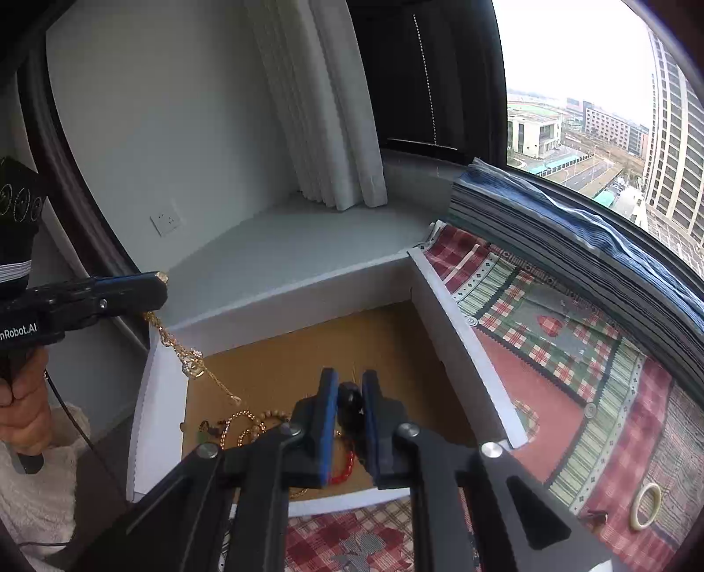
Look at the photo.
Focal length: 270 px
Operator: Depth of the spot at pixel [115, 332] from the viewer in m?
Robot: 0.652 m
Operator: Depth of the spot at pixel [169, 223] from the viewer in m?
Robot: 0.732 m
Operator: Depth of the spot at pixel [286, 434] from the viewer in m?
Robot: 0.077 m
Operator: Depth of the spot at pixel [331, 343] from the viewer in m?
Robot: 0.442 m
